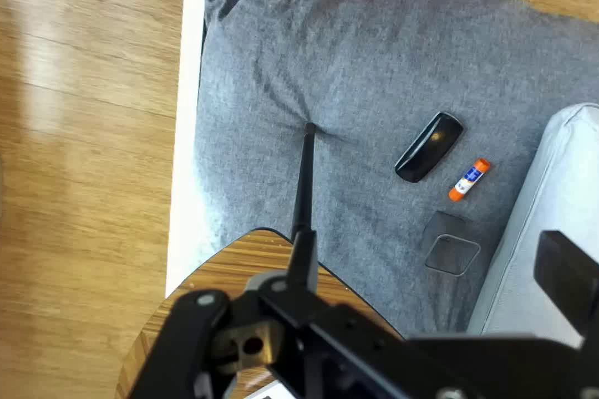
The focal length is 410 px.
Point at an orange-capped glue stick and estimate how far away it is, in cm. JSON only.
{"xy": [472, 175], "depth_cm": 83.2}
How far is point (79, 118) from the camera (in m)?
1.274
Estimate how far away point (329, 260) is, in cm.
93.8
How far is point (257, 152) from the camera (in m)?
0.838
